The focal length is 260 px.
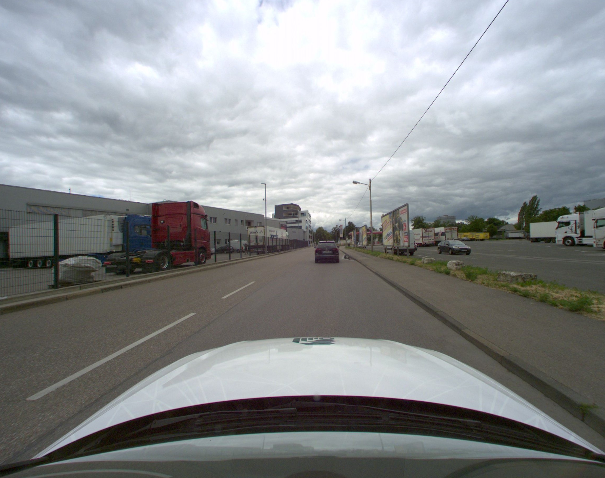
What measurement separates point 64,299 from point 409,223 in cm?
1609

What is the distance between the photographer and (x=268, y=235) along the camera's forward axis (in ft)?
126

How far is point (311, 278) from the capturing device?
10747 mm

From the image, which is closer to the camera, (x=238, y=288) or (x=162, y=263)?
(x=238, y=288)

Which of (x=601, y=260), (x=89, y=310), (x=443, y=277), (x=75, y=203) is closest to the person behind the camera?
(x=89, y=310)

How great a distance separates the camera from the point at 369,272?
1207cm

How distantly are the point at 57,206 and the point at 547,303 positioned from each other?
51354 millimetres

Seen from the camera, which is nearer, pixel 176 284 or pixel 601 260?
pixel 176 284

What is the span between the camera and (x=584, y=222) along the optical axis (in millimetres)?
29209

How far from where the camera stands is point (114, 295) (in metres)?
7.61

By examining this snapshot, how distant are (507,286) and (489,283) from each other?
854 mm

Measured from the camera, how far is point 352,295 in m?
7.14

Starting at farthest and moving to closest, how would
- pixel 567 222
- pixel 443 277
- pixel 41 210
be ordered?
pixel 41 210 > pixel 567 222 > pixel 443 277

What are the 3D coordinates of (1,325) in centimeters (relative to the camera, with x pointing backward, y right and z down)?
(-497, -565, 161)

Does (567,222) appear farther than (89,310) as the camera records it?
Yes

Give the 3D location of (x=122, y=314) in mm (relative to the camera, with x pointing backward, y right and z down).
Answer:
(-5666, -3908, 1614)

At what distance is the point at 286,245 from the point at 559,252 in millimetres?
34611

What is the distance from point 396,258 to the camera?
17.5 m

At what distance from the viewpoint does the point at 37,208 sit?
35377mm

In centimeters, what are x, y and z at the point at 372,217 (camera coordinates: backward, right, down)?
(-2868, 791, -244)

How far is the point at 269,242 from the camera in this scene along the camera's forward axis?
32690 millimetres

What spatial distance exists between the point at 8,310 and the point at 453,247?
2788 cm

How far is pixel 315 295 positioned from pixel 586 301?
5.61 metres
